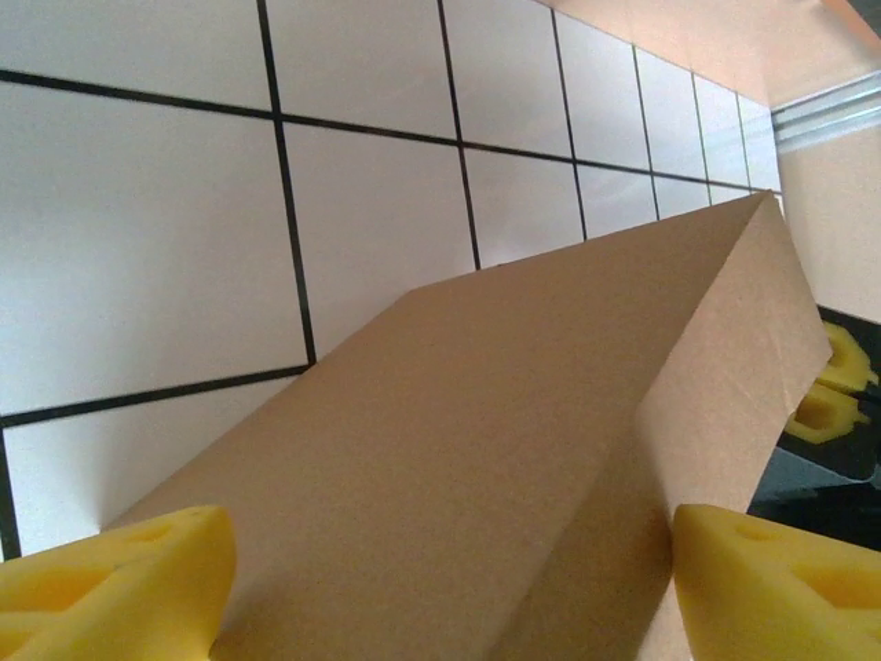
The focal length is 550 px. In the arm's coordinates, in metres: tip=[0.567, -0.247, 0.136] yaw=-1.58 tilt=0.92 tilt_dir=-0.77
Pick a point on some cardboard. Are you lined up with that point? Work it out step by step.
Cardboard: pixel (460, 489)
Spot straight below the gripper: (446, 531)
Offset right in the picture ≈ 0.003 m
Offset up in the picture ≈ 0.007 m
Picture right, in the arm's axes = (cos(yaw), sin(yaw)) = (cos(-1.58), sin(-1.58)) = (-0.009, -1.000)
Picture up, in the arm's axes = (-sin(yaw), cos(yaw)) = (1.000, -0.009)
Move = offset right × picture right + offset up × picture up = 0.003 × (-0.009, -1.000) + 0.007 × (1.000, -0.009) = (0.007, -0.003) m
New position = tip + move = (0.567, -0.247) + (0.007, -0.003) = (0.574, -0.250) m
Distance to move = √(0.007² + (-0.003)²) = 0.008 m
Lined up (within 0.02 m)? 0.008 < 0.02, so yes
